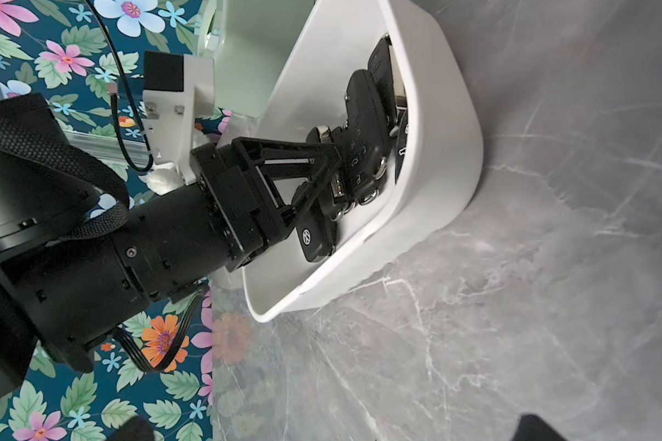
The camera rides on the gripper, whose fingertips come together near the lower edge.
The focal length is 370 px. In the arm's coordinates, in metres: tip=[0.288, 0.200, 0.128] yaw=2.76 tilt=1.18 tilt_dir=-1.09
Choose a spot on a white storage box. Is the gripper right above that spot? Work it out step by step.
White storage box: pixel (359, 11)
Where the gripper would land: (583, 387)
Gap right in the picture ~ -0.088 m
Gap up in the picture ~ 0.206 m
Picture right, in the arm's axes = (cos(yaw), sin(yaw)) = (cos(2.76), sin(2.76)) = (-0.928, 0.372)
Picture up, in the arm's axes = (-sin(yaw), cos(yaw)) = (-0.372, -0.928)
Move = gap right * picture right + gap up * picture up = -0.088 * (-0.928, 0.372) + 0.206 * (-0.372, -0.928) = (0.005, -0.224) m
New position = tip + move = (0.288, 0.200) + (0.005, -0.224) = (0.293, -0.024) m
Distance to move = sqrt(0.005**2 + (-0.224)**2) = 0.224 m
Lined up (within 0.02 m)? 0.224 >= 0.02, so no
